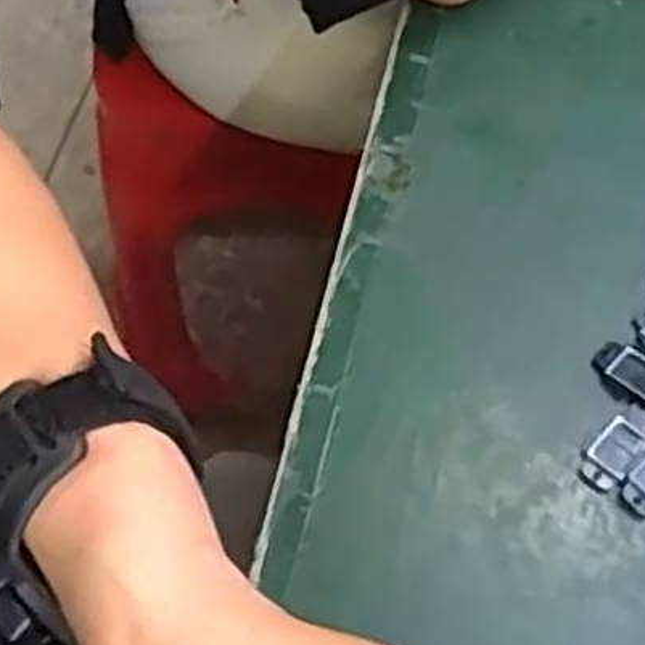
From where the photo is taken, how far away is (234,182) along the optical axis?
0.786 metres

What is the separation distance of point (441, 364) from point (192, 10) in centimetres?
36.4

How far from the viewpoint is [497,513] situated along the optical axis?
330 millimetres

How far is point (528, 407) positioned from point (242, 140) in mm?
454

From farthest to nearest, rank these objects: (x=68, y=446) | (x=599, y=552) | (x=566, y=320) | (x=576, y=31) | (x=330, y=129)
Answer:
(x=330, y=129)
(x=576, y=31)
(x=566, y=320)
(x=599, y=552)
(x=68, y=446)

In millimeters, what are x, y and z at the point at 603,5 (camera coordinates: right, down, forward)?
(113, -127, 417)

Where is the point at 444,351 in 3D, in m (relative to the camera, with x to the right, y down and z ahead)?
(0.041, 0.009, 0.355)

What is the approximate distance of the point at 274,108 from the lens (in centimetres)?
68.3

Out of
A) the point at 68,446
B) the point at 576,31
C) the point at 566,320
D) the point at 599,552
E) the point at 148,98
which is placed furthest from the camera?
the point at 148,98

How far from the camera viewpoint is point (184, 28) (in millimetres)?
650

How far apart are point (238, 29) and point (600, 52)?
11.37 inches

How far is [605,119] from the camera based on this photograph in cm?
39.2

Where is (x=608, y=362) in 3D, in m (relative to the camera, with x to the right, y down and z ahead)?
(0.093, 0.013, 0.346)

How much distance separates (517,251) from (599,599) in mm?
119

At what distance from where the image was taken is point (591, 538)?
323 millimetres

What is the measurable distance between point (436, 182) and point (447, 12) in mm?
79

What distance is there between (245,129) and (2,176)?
41.8cm

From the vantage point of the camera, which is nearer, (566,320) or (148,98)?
(566,320)

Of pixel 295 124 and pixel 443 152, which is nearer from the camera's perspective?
pixel 443 152

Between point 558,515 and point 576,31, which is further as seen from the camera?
point 576,31

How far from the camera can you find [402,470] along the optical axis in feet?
1.110

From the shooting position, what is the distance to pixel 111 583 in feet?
0.766

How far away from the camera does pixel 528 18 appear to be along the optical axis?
1.365 feet
